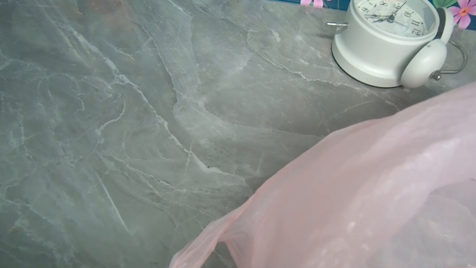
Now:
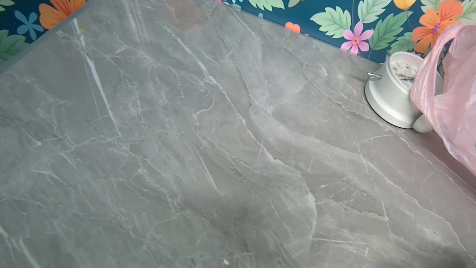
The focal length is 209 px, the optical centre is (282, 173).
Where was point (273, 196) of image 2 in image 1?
[206, 221]
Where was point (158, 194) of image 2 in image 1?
[42, 251]
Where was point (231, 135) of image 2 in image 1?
[147, 147]
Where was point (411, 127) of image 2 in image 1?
[399, 84]
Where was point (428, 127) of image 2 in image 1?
[420, 78]
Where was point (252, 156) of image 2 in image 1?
[176, 170]
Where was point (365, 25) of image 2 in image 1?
out of view
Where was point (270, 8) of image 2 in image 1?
out of view
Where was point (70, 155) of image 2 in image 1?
out of view
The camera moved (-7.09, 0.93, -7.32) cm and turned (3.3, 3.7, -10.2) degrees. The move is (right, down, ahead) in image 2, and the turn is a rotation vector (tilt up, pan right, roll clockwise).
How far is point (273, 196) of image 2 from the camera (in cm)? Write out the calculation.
Same point in image 1: (206, 221)
Lens distortion: small
Without the rotation = (206, 221) rotated by (-3.3, -3.7, 10.2) degrees = (180, 219)
Parallax in x = 180 - 273 = -93 px
Pixels from centre = 180 - 282 = -102 px
Depth = (focal length · move right - pixels from centre · move ahead) / parallax = (209 · (-7.09) - (-102) · (-7.32)) / (-93) = (-1481.81 - 746.64) / (-93) = -2228.45 / (-93) = 24.0 cm
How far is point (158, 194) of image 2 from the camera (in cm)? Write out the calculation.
Same point in image 1: (42, 251)
Lens distortion: small
Without the rotation = (42, 251) rotated by (-3.3, -3.7, 10.2) degrees = (-10, 222)
Parallax in x = -10 - 158 = -168 px
Pixels from centre = -10 - 282 = -292 px
Depth = (focal length · move right - pixels from centre · move ahead) / parallax = (209 · (-7.09) - (-292) · (-7.32)) / (-168) = (-1481.81 - 2137.44) / (-168) = -3619.25 / (-168) = 21.5 cm
